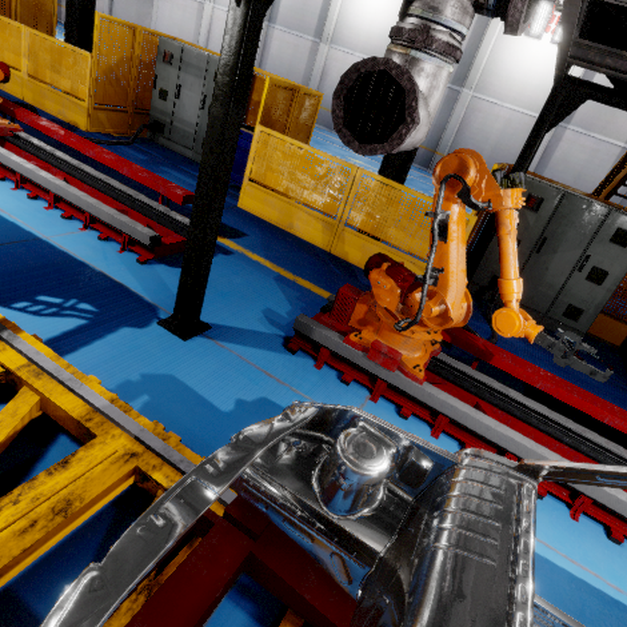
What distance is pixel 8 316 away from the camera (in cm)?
376

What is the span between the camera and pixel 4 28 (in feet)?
30.4

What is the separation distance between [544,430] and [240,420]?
2904 mm

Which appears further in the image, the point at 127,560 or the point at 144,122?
the point at 144,122

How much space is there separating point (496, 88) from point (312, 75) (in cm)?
960

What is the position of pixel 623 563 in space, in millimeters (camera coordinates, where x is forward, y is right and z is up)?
(3341, 2460, -1969)

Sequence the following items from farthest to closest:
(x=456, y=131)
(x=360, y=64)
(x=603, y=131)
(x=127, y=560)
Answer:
(x=456, y=131)
(x=603, y=131)
(x=360, y=64)
(x=127, y=560)

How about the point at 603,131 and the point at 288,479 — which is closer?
the point at 288,479

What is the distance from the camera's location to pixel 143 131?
33.5 feet

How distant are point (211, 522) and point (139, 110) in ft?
33.1

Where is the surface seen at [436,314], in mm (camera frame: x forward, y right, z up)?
(3679, 1089, 2)

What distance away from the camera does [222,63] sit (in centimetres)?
312

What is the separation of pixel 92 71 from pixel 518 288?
9.19 m

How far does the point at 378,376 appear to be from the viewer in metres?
4.13

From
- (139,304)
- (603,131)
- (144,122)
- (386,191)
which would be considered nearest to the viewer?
(139,304)

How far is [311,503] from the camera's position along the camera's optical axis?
2.16 metres

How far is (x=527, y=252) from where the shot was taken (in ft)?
22.8

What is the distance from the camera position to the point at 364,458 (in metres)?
2.04

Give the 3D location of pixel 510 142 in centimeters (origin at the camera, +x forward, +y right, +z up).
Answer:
(1920, 935, 814)

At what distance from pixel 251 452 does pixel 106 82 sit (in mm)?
9606

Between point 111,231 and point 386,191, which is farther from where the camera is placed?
point 386,191

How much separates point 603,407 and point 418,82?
3574mm

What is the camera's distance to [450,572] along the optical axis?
1447 mm
